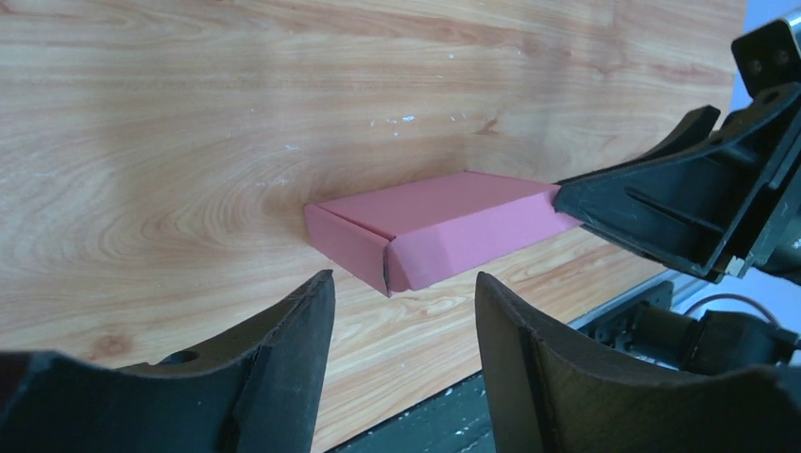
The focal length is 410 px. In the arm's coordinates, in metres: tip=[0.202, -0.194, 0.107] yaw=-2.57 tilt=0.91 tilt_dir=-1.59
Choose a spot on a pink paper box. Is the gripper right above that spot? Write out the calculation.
Pink paper box: at (410, 233)
Where the gripper would land: (363, 261)
Offset right in the picture: about 0.016 m
Offset up in the picture: about 0.012 m
Picture right, in the arm's axes = (cos(yaw), sin(yaw)) = (cos(-2.57), sin(-2.57)) = (-0.841, -0.541)
Picture up, in the arm's axes = (-sin(yaw), cos(yaw)) = (0.541, -0.841)
Move = offset right * picture right + offset up * picture up = 0.016 * (-0.841, -0.541) + 0.012 * (0.541, -0.841) = (-0.007, -0.019) m
Target = tip + move = (0.202, -0.194) + (-0.007, -0.019) = (0.195, -0.213) m
Distance to move = sqrt((-0.007)^2 + (-0.019)^2) = 0.02025 m
Lined up (within 0.02 m)? 0.02025 >= 0.02, so no
